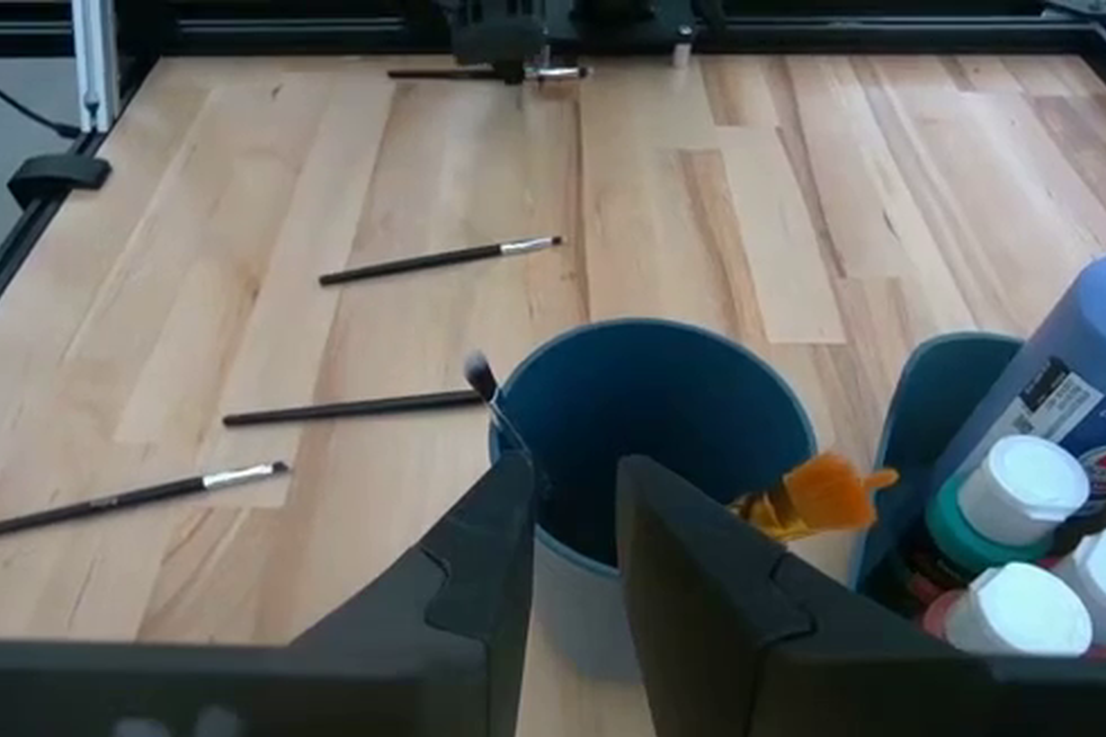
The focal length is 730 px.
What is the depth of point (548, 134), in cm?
50.1
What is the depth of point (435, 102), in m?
0.528
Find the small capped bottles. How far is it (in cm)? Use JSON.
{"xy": [1030, 487], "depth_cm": 20.6}
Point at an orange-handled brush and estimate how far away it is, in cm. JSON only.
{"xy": [818, 487], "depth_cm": 14.6}
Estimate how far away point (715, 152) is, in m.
0.484
